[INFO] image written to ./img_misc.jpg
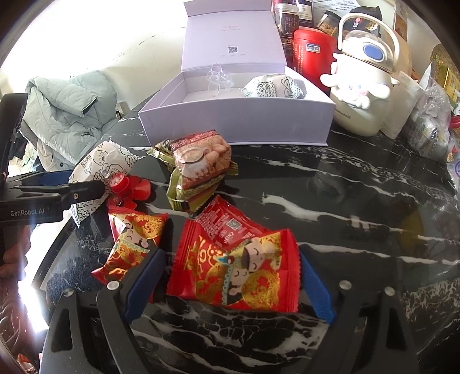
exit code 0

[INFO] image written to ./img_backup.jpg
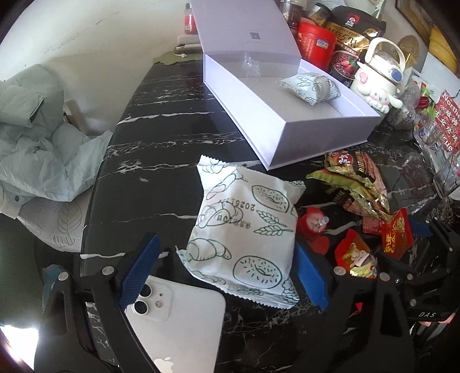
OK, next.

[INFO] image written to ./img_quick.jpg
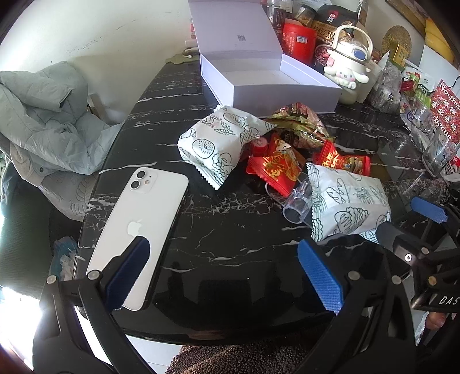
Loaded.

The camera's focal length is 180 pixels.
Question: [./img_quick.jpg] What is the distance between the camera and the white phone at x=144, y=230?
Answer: It's about 14.9 centimetres away.

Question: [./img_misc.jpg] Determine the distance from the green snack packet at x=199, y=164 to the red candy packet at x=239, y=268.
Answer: It's about 7.1 centimetres.

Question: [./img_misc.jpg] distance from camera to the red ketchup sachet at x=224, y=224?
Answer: About 13.0 centimetres from the camera.

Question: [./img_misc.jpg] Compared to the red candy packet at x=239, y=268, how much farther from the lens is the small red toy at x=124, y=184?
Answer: The small red toy at x=124, y=184 is farther by 4.8 centimetres.

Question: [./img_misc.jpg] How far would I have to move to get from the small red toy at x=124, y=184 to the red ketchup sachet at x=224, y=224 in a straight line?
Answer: roughly 9.9 centimetres

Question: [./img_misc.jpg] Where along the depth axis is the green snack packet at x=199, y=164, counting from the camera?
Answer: About 11.8 centimetres.

